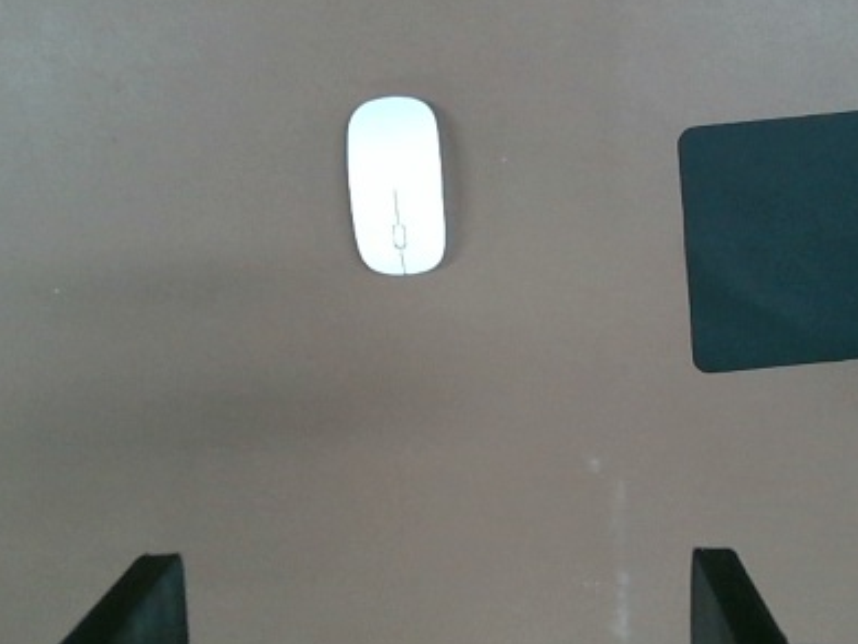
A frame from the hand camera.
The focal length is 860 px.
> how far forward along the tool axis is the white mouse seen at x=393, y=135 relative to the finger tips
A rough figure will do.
15in.
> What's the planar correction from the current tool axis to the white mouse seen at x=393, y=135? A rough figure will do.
Left: 2in; up: 4in.
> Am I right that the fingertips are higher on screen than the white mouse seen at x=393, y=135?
No.
